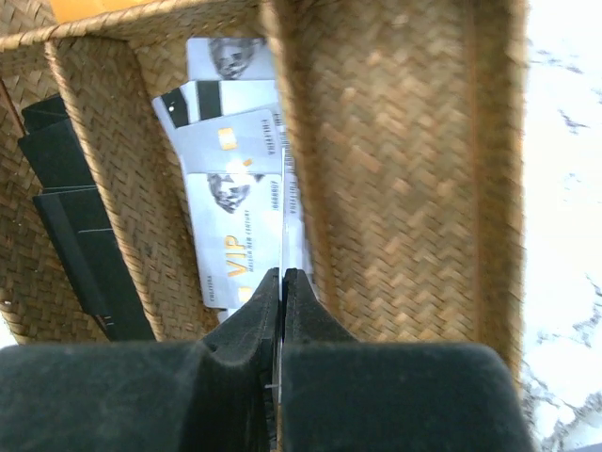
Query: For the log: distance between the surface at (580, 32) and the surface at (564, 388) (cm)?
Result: 21.5 centimeters
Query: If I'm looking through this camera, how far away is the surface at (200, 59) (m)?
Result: 0.187 meters
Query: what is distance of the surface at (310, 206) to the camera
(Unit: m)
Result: 0.154 meters
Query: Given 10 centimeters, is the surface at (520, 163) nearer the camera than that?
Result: no
